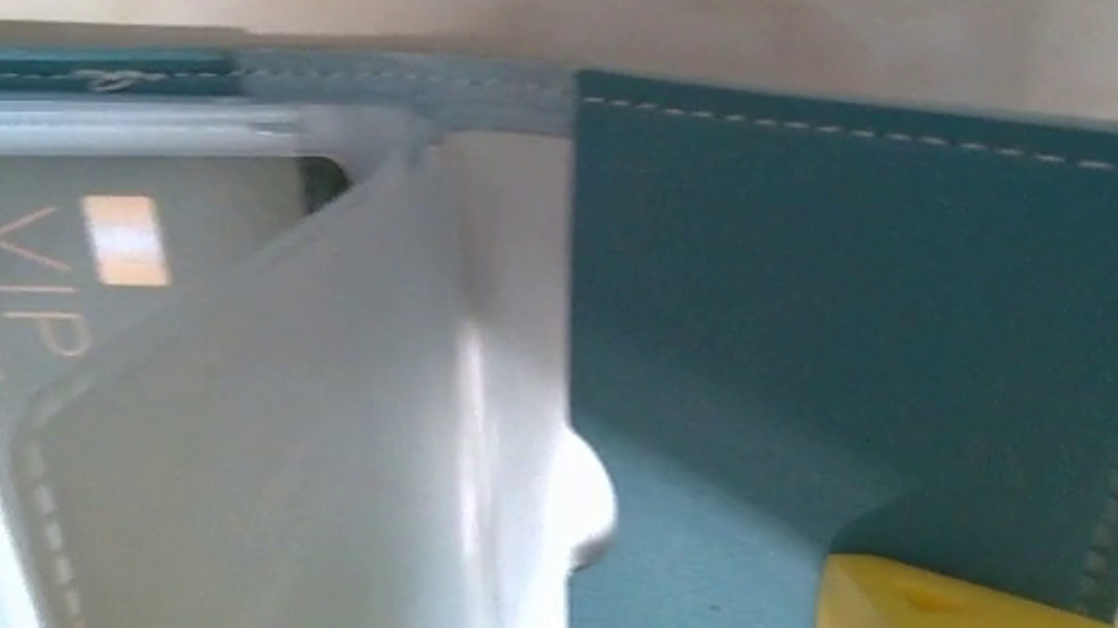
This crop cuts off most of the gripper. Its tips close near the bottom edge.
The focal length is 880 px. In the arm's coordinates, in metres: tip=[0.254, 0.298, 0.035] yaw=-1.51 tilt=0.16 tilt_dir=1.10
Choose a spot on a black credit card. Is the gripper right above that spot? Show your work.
Black credit card: at (52, 251)
Going straight down, the gripper lands at: (597, 518)
Offset right in the picture ≈ -0.065 m
Offset up in the picture ≈ 0.031 m
Picture right, in the arm's axes = (cos(yaw), sin(yaw)) = (cos(-1.51), sin(-1.51)) = (0.061, -0.998)
Picture up, in the arm's axes = (-sin(yaw), cos(yaw)) = (0.998, 0.061)
Move = offset right · picture right + offset up · picture up = -0.065 · (0.061, -0.998) + 0.031 · (0.998, 0.061) = (0.027, 0.067) m
Goal = tip + move = (0.254, 0.298) + (0.027, 0.067) = (0.281, 0.365) m
Length of the move = √(0.027² + 0.067²) = 0.072 m
Lined up (within 0.02 m)? 0.072 ≥ 0.02, so no
